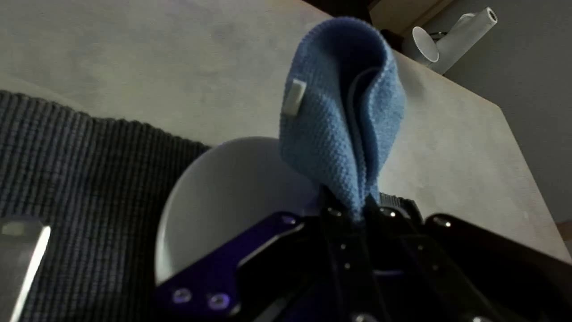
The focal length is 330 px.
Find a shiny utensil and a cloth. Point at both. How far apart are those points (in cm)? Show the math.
Shiny utensil: at (20, 264), depth ≈ 11.5 cm
Cloth: at (328, 134), depth ≈ 13.1 cm
Difference in the image plane ≈ 12.0 cm
Depth difference = 13.1 − 11.5 = 1.6 cm
Straight-line distance = √(difference in the image plane² + depth difference²) = √(12.0² + 1.6²) = 12.1 cm
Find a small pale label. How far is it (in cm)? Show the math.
Position in the image: (293, 97)
Opposite edges: (287, 115), (299, 80)
Span in pixels = √((299 − 287)² + (115 − 80)²) = 37 px
True span ≈ 1.5 cm
Distance from the camera = focal length × true span / span in pixels = 330 × 1.5 / 37 = 13.4 cm
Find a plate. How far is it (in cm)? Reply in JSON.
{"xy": [232, 192], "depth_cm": 16.9}
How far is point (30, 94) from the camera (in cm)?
14.6
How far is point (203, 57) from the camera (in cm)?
21.2
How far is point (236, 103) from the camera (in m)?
0.212
